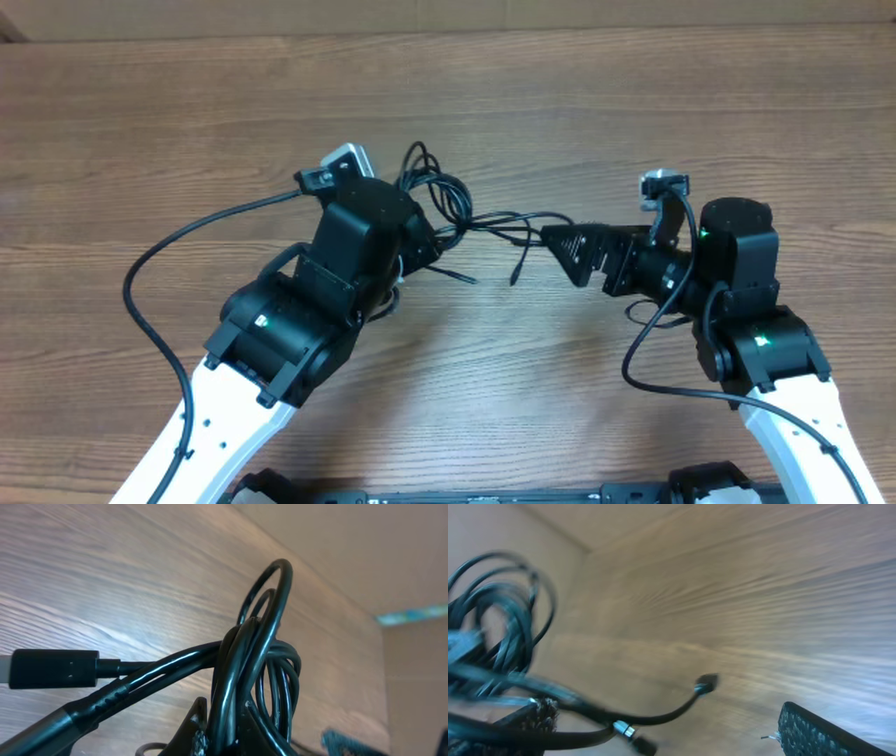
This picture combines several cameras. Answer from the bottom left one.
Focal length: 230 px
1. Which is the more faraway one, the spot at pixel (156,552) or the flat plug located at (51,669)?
The spot at pixel (156,552).
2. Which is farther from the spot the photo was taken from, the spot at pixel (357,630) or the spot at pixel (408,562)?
The spot at pixel (357,630).
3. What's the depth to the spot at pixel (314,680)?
Roughly 579 millimeters.
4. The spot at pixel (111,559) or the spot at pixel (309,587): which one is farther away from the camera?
The spot at pixel (309,587).
